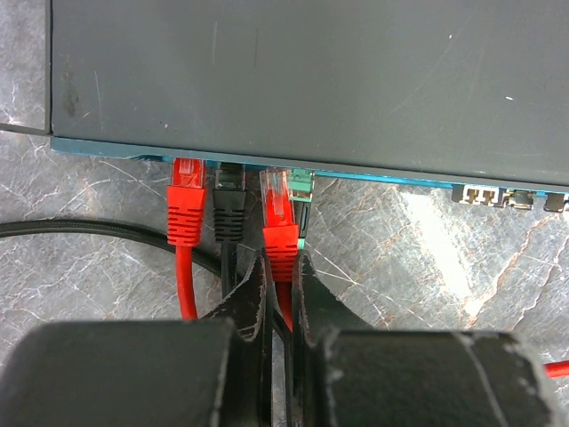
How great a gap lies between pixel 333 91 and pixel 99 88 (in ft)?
0.239

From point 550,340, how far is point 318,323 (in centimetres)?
16.4

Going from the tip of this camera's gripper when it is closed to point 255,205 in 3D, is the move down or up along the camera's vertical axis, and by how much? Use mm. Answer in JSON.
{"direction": "up", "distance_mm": 23}

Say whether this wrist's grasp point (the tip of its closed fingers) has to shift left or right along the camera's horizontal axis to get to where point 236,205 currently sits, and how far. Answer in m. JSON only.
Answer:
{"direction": "left", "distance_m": 0.019}

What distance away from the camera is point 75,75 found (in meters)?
0.105

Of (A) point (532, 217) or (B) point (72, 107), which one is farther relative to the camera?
(A) point (532, 217)

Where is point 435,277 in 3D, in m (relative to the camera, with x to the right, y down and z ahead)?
(0.070, 0.030, 0.166)

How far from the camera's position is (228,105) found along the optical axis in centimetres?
10.9

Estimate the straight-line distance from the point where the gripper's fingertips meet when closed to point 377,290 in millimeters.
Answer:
49

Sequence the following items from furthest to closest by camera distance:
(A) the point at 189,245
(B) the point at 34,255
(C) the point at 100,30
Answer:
1. (B) the point at 34,255
2. (A) the point at 189,245
3. (C) the point at 100,30

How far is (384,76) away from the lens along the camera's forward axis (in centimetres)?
11.1

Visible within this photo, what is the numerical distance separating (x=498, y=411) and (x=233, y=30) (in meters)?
0.113

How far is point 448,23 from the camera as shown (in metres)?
0.110

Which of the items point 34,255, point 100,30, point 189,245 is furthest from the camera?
point 34,255

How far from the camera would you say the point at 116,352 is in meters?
0.032

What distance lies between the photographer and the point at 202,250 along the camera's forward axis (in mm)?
157

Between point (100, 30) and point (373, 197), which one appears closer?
point (100, 30)

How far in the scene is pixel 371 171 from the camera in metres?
0.115

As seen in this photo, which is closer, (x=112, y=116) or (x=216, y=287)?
(x=112, y=116)

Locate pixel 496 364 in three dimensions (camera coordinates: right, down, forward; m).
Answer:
(0.019, 0.014, 0.031)

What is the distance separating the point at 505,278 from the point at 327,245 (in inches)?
3.52

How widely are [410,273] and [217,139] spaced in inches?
4.33

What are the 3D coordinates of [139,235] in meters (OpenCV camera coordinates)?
(-0.067, 0.009, 0.154)

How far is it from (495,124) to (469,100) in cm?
1.2

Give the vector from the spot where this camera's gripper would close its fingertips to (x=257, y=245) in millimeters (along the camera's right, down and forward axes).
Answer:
(-13, -5, 10)

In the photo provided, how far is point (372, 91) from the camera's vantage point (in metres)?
0.111

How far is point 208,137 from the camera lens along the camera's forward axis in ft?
0.361
